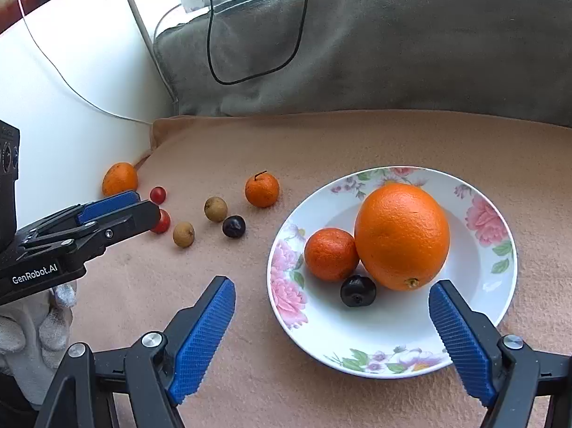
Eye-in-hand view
### Counting sideways only, which of the cherry tomato at column 167, row 221 or the dark fruit at column 357, row 290 sits farther from the left side of the frame?
the dark fruit

### To close the gap between the cherry tomato at column 167, row 221 and the dark fruit at column 357, row 290 by moving only the cherry tomato at column 167, row 221, which way should the arm slide it in the image, left or right?
right

### Panning which way, left or right, would be sensible if you want the floral plate at column 386, row 339 centred in the shot?
right

